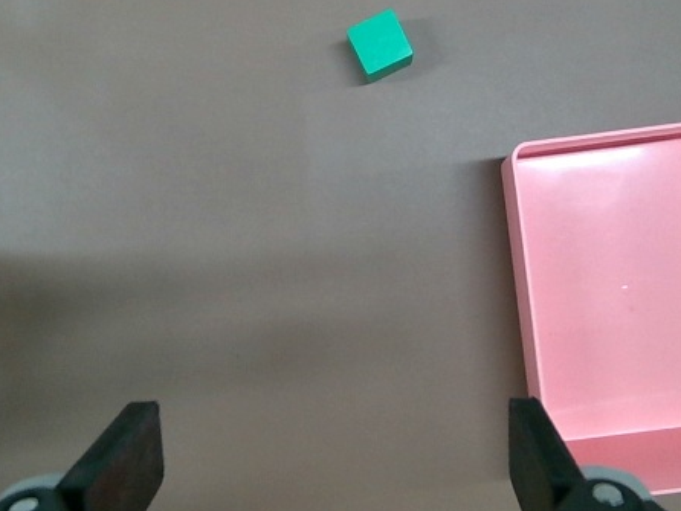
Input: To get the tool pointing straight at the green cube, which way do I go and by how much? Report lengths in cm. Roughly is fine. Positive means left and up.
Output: -2, 16
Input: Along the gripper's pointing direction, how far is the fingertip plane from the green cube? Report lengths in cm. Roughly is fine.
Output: 42
